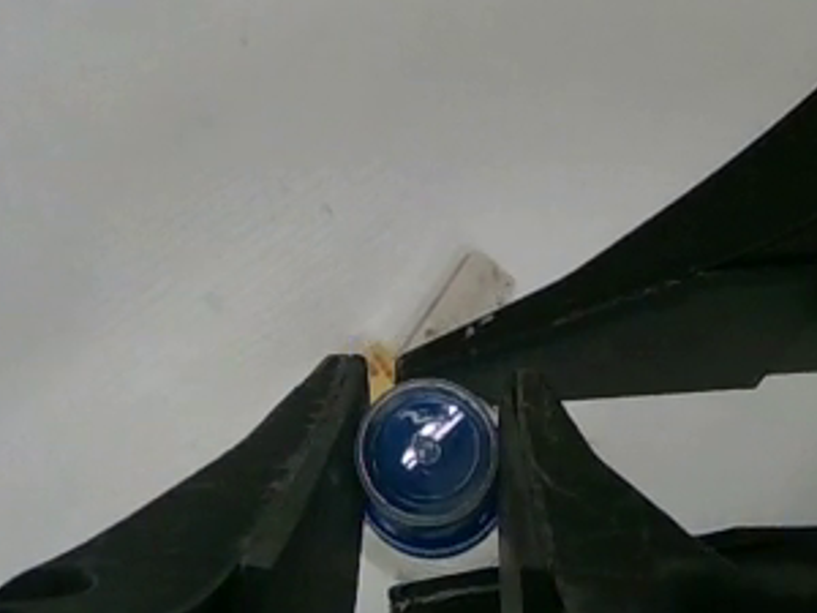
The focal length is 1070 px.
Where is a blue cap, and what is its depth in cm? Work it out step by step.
Position in the image: (428, 461)
Edges: (426, 380), (426, 557)
Span in pixels = 557 - 380 = 177 px
Real span ~ 2.1 cm
Distance from the camera = focal length * real span / span in pixels = 1070 * 2.1 / 177 = 12.7 cm
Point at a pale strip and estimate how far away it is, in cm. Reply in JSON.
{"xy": [467, 290], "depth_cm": 39.2}
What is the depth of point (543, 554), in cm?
8.3
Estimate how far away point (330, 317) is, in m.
0.369
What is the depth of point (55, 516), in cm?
31.6
